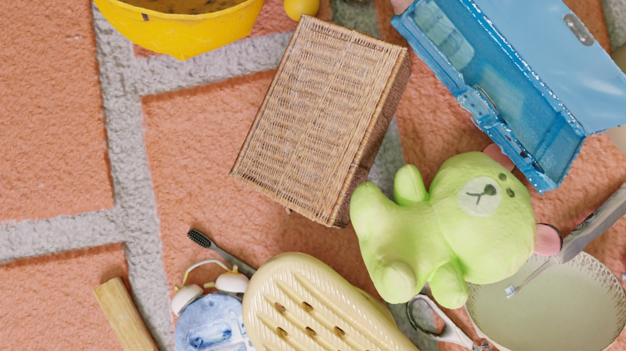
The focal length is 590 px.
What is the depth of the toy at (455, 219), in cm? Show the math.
Edges: (365, 264), (530, 195)
Actual size ≈ 17.6 cm
Apparent size = sqrt((530 - 365)^2 + (264 - 195)^2) = 179 px
Distance = focal length * actual size / apparent size = 590 * 17.6 / 179 = 58.0 cm
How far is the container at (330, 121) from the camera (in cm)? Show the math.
Edges: (360, 32), (285, 208)
Actual size ≈ 19.6 cm
Apparent size = sqrt((360 - 285)^2 + (208 - 32)^2) = 191 px
Distance = focal length * actual size / apparent size = 590 * 19.6 / 191 = 60.5 cm
